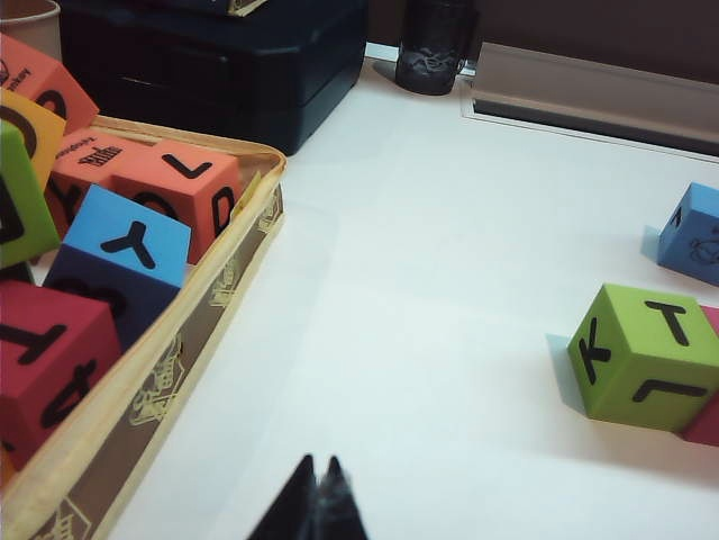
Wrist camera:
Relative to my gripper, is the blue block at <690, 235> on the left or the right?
Right.
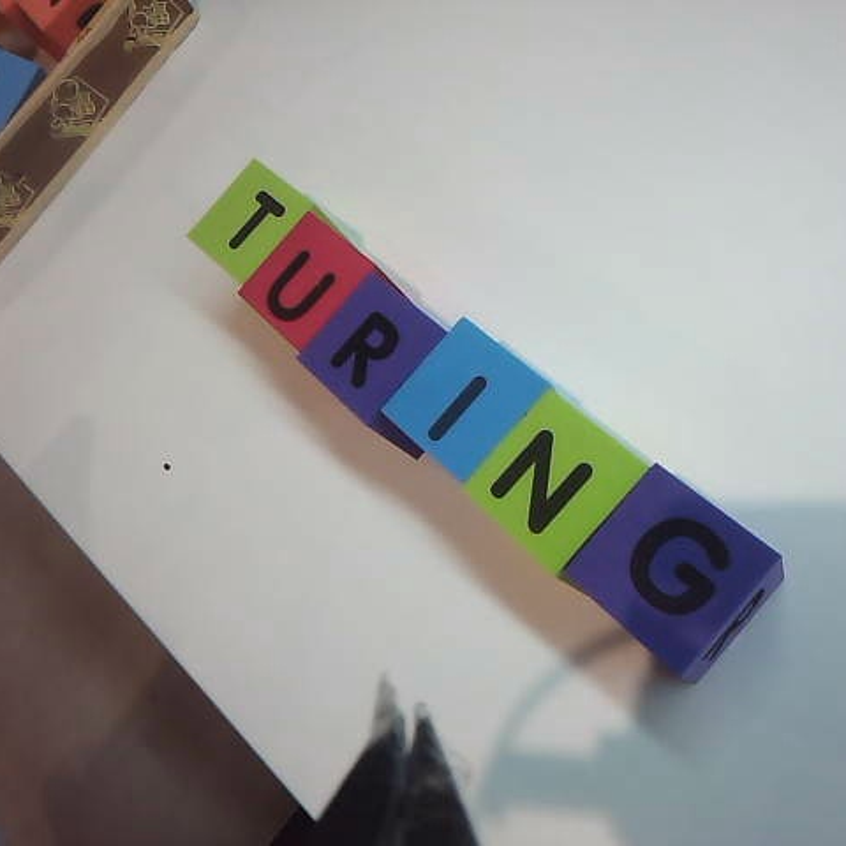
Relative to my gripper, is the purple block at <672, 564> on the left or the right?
Right.
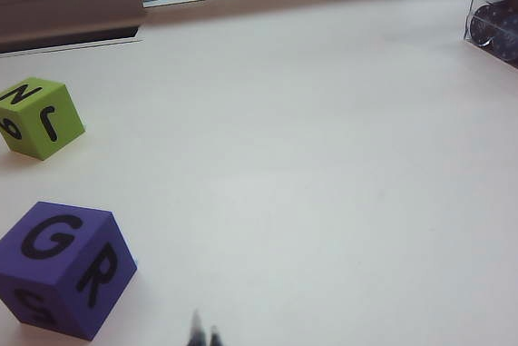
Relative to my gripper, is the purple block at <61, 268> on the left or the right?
Left.
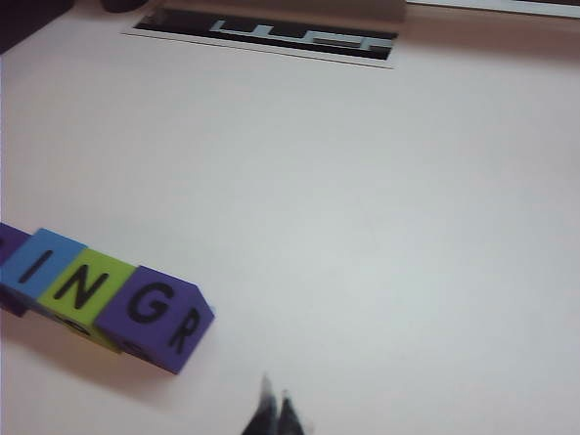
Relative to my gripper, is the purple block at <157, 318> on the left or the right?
Left.
